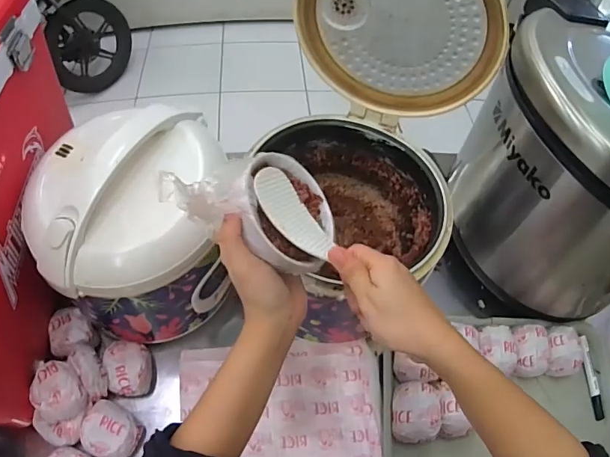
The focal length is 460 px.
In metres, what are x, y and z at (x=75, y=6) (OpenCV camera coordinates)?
(-1.136, -1.144, 1.918)

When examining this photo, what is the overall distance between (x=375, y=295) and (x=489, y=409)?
0.408ft

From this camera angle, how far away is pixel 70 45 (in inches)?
74.66

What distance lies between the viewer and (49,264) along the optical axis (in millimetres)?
416

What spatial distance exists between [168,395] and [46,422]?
174 millimetres

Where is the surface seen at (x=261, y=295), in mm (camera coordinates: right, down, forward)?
(-34, 52, 356)

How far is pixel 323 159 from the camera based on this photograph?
0.633 metres

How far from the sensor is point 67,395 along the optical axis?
489mm

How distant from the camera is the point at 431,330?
0.319 meters

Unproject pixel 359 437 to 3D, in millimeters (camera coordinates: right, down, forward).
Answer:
(74, 275, 560)

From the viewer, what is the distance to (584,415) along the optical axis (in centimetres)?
59.2

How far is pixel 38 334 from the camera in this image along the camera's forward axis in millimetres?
535

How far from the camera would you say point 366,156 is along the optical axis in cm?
61.9

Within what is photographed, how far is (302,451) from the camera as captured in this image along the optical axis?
1.802 ft
